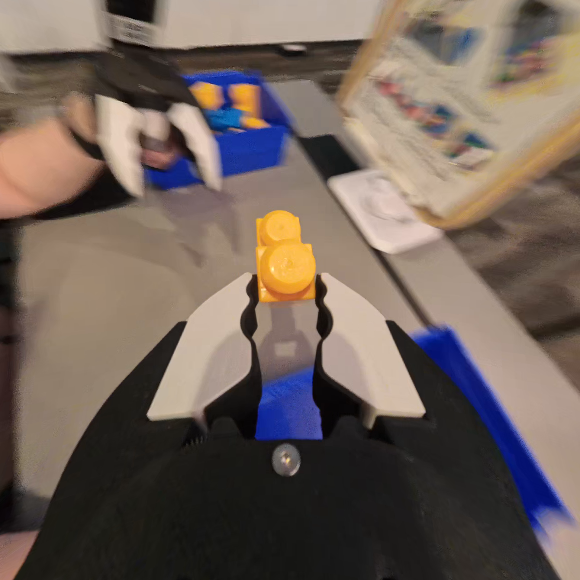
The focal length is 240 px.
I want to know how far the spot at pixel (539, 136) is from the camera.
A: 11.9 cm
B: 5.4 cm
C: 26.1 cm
C: 26.1 cm
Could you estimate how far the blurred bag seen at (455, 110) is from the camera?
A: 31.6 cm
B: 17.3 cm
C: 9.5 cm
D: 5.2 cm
A: 31.6 cm
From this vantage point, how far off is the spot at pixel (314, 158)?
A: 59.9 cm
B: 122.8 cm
A: 59.9 cm
